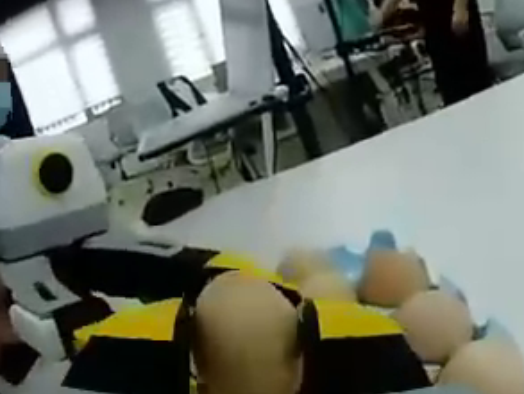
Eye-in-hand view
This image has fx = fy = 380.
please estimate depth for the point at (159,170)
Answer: 405.6 cm.
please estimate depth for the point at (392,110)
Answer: 212.3 cm.
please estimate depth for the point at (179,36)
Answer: 400.6 cm.
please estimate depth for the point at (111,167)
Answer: 410.3 cm.
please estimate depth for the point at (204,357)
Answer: 10.6 cm.
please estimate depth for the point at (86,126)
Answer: 399.0 cm.
